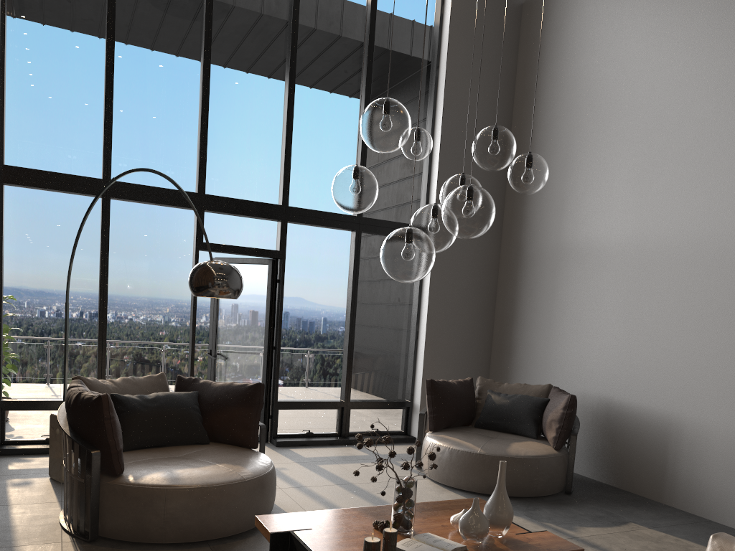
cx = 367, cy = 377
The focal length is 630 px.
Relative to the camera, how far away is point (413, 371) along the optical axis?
7.42 m

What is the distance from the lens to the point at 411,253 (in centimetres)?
260

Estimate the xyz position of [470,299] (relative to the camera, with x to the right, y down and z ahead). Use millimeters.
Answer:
(1222, -929, 7457)

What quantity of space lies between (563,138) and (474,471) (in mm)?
3775

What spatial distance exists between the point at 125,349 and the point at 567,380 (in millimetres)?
4459

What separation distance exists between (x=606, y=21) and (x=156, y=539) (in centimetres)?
621

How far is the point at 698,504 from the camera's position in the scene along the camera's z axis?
5.18m

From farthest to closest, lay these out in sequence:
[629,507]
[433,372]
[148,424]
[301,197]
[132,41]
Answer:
[433,372], [301,197], [132,41], [629,507], [148,424]

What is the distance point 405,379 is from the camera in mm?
7506

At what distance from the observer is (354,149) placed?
22.6ft

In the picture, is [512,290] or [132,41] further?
[512,290]

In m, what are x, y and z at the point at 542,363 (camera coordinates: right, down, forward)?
(1.91, -0.16, 6.87)

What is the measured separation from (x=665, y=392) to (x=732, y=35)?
291 centimetres

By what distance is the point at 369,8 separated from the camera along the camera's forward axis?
6686 millimetres

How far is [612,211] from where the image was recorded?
6034 millimetres

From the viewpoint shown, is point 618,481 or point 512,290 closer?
point 618,481

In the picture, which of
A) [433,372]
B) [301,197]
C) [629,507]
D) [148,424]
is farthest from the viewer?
[433,372]

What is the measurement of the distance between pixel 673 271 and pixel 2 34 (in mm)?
6037

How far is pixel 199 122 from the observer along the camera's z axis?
6.12 m

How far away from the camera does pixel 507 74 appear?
7301mm

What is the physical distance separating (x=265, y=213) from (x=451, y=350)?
8.65 feet

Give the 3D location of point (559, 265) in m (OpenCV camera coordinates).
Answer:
(2.04, -1.19, 6.66)

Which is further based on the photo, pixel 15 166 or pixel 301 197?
pixel 301 197
